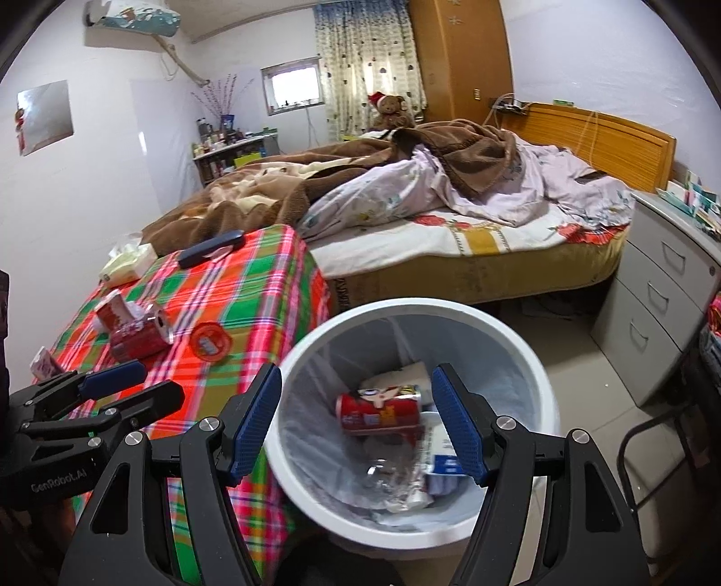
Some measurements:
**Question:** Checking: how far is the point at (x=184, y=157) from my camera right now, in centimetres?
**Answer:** 181.7

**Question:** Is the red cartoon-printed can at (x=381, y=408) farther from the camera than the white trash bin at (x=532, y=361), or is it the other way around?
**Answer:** red cartoon-printed can

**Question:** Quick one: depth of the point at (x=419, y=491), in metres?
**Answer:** 0.225

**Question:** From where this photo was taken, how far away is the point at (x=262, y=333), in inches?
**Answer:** 11.6

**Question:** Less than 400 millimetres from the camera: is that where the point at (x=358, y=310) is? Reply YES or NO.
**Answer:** YES

